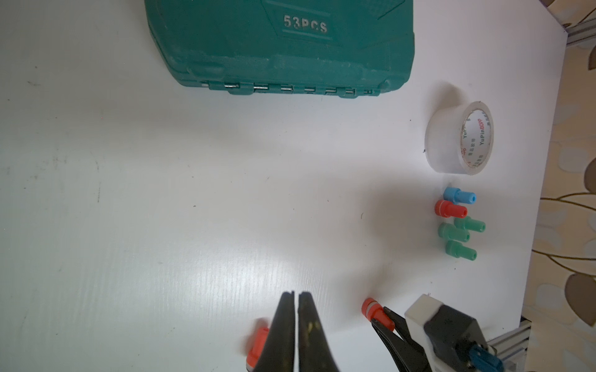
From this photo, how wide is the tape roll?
Approx. 4.2 in
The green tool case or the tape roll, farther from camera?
The tape roll
